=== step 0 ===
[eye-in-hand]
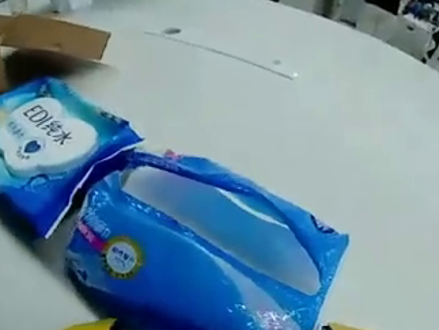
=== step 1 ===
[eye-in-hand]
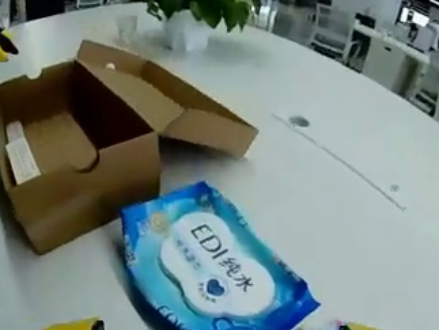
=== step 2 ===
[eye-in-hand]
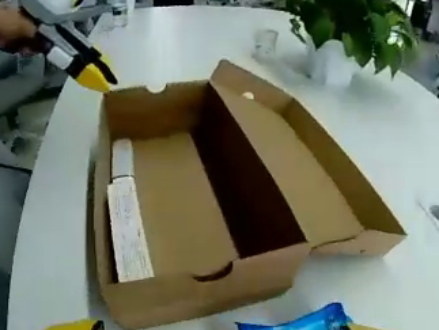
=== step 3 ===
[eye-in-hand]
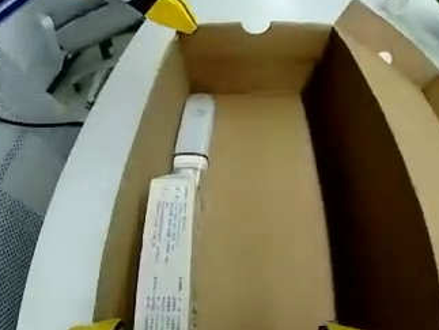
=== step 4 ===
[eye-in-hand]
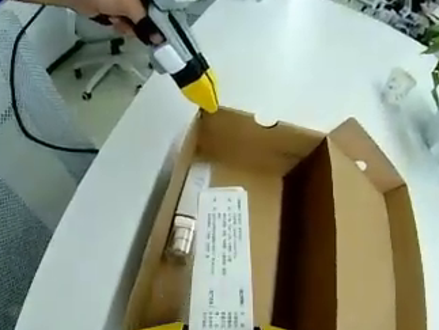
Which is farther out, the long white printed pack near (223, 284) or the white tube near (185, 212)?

The white tube, I'd say.

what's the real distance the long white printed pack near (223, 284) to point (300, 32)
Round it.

Somewhere around 34 inches.

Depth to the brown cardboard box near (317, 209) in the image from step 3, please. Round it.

About 9 inches from the camera.

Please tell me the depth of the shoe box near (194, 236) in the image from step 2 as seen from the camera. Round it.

Looks like 12 inches.

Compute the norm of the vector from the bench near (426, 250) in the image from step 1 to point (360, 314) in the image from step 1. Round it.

roughly 7 inches

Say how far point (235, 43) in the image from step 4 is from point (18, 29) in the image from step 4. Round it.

Roughly 20 inches in a straight line.

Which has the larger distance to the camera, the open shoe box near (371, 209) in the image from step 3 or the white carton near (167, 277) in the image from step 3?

The open shoe box is further away.

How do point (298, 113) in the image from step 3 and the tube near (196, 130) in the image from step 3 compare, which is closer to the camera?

The tube near (196, 130) in the image from step 3 sits closer.

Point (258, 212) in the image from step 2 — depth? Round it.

I'd estimate 11 inches.

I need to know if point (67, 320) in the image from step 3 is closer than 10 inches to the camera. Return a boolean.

true

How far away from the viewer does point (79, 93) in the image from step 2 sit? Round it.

The depth is 22 inches.

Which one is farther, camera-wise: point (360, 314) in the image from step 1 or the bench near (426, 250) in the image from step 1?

Probably the bench near (426, 250) in the image from step 1.

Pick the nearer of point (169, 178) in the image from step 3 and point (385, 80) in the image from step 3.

Closer: point (169, 178) in the image from step 3

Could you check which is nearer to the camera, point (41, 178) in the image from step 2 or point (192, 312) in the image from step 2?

Point (192, 312) in the image from step 2 is in front.

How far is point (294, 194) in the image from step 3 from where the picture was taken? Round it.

Close to 9 inches.

